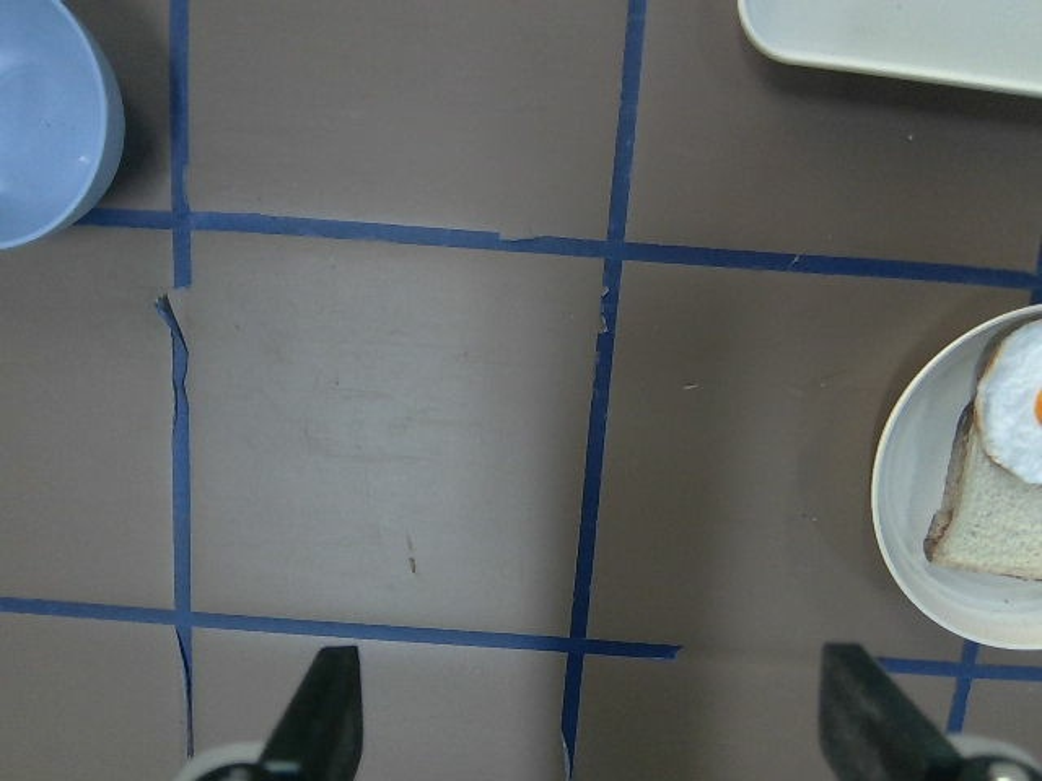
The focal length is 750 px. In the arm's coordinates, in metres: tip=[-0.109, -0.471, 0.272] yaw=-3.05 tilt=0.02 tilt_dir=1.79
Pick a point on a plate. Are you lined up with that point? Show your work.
Plate: pixel (989, 609)
Going straight down, the gripper lands at: (549, 429)
Offset right in the picture ≈ 0.259 m
Offset up in the picture ≈ -0.112 m
Picture right, in the arm's axes = (cos(yaw), sin(yaw)) = (cos(-3.05), sin(-3.05)) = (-0.996, -0.091)
Picture up, in the arm's axes = (-sin(yaw), cos(yaw)) = (0.091, -0.996)
Move = offset right * picture right + offset up * picture up = 0.259 * (-0.996, -0.091) + (-0.112) * (0.091, -0.996) = (-0.268, 0.088) m
Goal = tip + move = (-0.109, -0.471) + (-0.268, 0.088) = (-0.377, -0.383) m
Distance to move = sqrt((-0.268)^2 + 0.088^2) = 0.282 m
Lined up (within 0.02 m)? 0.282 >= 0.02, so no
